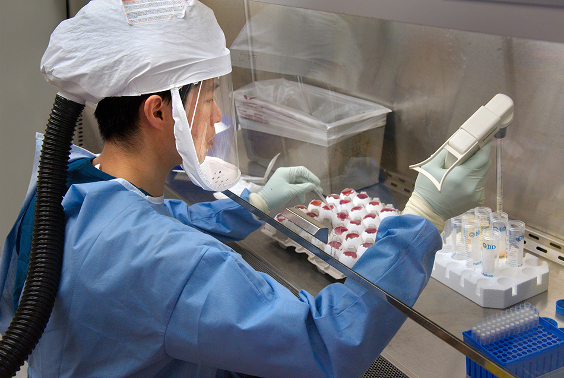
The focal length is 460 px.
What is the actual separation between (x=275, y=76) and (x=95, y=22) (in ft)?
2.27

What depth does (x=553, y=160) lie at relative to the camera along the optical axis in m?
1.01

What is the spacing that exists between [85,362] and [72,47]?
710 millimetres

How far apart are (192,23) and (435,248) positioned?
758 millimetres

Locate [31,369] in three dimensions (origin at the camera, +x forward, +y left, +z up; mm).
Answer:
(1165, 640, -459)

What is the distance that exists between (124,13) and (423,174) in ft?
2.54

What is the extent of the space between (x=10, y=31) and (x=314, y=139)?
1825mm

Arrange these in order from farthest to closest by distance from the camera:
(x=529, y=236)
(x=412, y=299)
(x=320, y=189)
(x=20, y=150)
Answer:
1. (x=20, y=150)
2. (x=320, y=189)
3. (x=529, y=236)
4. (x=412, y=299)

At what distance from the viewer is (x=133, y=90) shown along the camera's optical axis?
1.07 m

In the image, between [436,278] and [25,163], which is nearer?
[436,278]

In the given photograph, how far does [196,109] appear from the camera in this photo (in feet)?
3.67

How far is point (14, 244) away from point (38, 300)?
0.35 meters

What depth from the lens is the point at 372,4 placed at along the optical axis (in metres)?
0.99

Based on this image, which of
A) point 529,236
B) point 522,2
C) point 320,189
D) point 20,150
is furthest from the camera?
point 20,150

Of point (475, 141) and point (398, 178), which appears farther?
point (398, 178)

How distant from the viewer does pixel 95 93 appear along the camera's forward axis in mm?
1085

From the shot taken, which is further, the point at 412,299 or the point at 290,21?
the point at 290,21

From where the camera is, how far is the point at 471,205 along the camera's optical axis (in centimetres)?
99

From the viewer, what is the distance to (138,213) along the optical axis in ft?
3.44

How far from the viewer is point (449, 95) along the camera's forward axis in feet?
3.89

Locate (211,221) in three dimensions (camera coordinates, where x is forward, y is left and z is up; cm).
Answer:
(161, 25, -12)

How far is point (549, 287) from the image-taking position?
901 mm

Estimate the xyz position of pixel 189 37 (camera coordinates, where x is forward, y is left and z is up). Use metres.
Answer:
(1.07, 0.22, 0.35)
